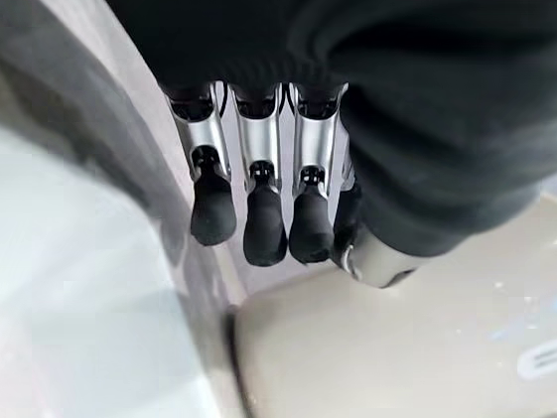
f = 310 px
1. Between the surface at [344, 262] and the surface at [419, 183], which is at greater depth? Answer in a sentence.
The surface at [344, 262] is the more distant one.
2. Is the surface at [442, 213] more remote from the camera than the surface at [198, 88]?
No
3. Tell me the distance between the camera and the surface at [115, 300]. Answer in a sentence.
The depth is 76 millimetres.
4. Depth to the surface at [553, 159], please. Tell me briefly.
61 millimetres.
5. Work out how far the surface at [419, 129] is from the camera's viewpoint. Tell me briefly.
Around 61 millimetres.
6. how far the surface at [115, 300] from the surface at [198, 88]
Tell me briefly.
Just about 70 millimetres.
